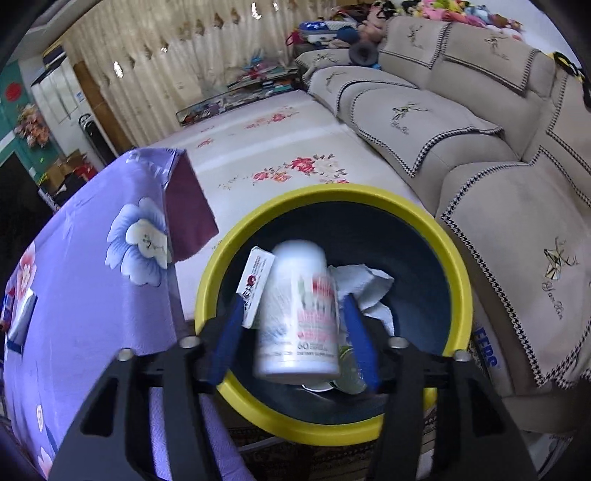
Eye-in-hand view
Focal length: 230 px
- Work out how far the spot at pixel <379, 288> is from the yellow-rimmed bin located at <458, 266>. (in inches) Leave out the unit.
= 5.8
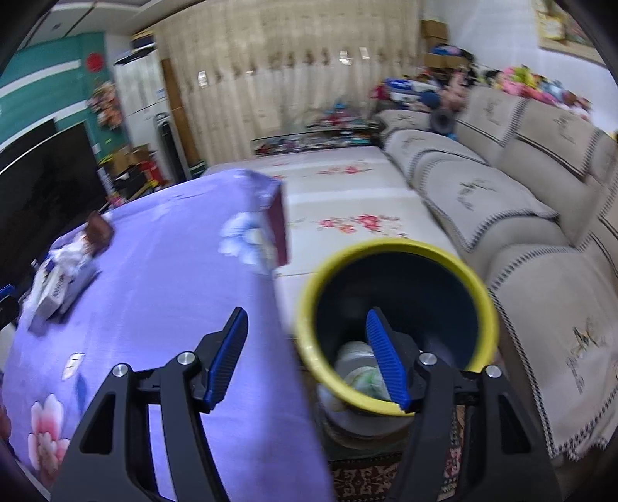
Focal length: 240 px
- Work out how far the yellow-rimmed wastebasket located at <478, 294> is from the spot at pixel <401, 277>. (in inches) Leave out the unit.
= 5.0
